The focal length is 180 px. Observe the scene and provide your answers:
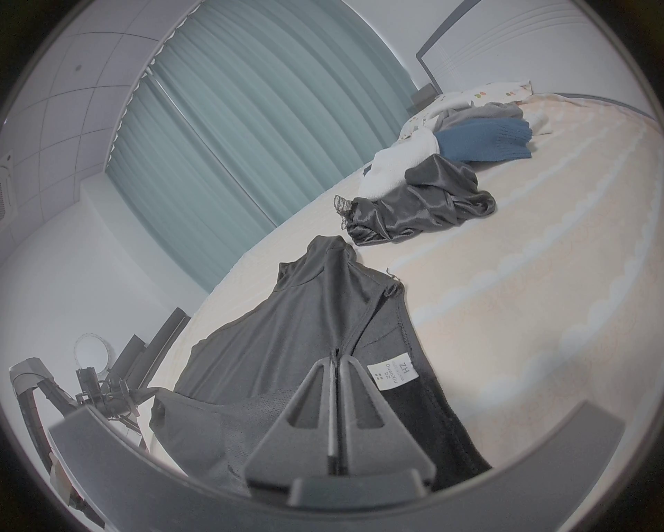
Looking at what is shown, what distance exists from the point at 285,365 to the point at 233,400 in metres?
0.094

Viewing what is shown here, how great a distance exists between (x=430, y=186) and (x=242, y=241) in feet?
6.325

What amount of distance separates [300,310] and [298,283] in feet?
0.230

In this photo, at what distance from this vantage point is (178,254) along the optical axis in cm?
187.7

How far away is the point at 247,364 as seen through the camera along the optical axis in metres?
0.225

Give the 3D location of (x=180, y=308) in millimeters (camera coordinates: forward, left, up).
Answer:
(1837, 1938, -533)

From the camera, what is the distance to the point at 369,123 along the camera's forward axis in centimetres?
117.8

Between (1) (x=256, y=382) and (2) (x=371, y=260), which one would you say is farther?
(2) (x=371, y=260)

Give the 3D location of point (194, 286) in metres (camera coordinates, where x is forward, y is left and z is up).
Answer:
(2.123, 1.908, -0.278)

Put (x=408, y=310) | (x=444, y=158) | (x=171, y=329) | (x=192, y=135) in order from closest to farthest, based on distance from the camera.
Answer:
(x=408, y=310), (x=444, y=158), (x=192, y=135), (x=171, y=329)

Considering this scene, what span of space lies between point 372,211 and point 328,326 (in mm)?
175

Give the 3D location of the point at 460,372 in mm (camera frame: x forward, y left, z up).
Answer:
(89, -82, -67)

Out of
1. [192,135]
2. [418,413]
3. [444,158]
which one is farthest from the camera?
[192,135]

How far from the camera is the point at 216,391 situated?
0.216 metres

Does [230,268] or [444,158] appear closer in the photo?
[444,158]

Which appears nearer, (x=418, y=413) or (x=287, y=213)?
(x=418, y=413)

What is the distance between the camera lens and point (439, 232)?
192 millimetres

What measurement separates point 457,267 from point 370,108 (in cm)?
157.6

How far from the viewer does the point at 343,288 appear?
0.216 m

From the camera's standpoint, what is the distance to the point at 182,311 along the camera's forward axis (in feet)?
5.974

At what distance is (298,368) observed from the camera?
6.70 inches

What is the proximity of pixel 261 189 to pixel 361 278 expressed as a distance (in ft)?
5.276

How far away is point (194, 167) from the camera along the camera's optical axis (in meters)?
1.306
